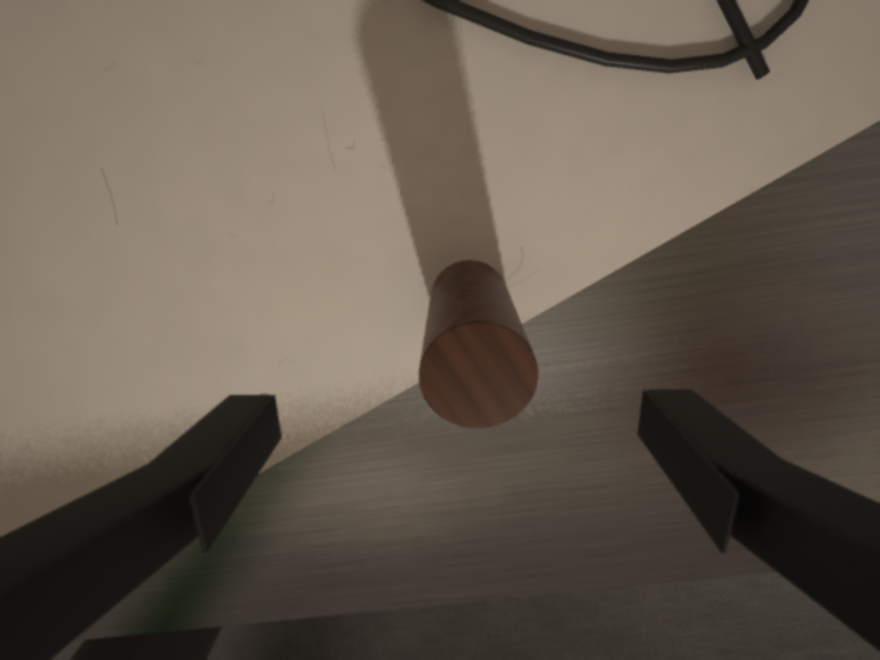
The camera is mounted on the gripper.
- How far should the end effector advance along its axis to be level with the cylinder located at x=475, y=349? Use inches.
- 1.2 inches along the approach axis.
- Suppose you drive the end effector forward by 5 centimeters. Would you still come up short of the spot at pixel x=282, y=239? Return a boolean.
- true
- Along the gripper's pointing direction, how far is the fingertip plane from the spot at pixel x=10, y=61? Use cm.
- 10.0 centimeters or so.
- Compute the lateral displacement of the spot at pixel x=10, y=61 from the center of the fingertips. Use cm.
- Something like 16.3 centimeters to the left.
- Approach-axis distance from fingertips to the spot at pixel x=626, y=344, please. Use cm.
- 10.6 centimeters or so.
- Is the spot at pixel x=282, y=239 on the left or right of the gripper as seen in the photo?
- Hmm, left.
